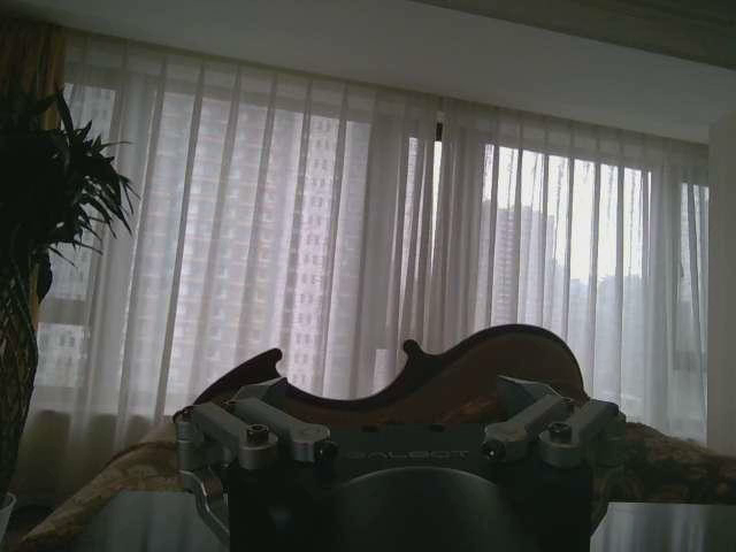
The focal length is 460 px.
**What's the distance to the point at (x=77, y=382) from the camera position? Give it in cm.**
219.0

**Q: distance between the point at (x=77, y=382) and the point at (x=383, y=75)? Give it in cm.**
216.0

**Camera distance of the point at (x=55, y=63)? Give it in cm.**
216.7

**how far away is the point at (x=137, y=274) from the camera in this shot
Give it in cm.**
226.8

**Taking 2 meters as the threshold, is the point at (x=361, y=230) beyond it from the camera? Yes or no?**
Yes

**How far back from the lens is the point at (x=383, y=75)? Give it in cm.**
231.8

